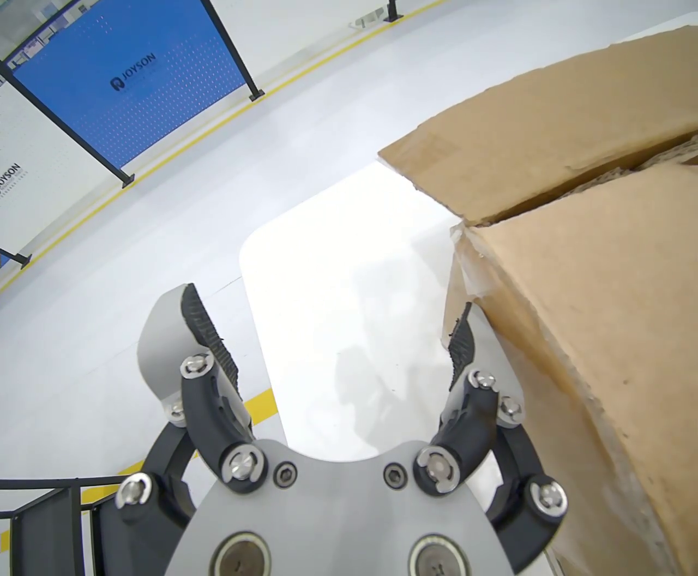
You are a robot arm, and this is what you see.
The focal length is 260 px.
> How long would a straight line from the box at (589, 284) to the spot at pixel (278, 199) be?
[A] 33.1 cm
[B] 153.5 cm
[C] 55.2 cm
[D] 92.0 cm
B
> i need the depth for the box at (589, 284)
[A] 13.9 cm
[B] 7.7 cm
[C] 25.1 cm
B
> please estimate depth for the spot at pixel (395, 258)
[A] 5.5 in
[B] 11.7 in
B
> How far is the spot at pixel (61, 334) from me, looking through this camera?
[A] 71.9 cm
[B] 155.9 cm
B
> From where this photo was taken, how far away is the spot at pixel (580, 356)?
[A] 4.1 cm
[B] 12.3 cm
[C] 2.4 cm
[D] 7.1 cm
D
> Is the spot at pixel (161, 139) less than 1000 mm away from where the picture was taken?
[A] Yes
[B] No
B
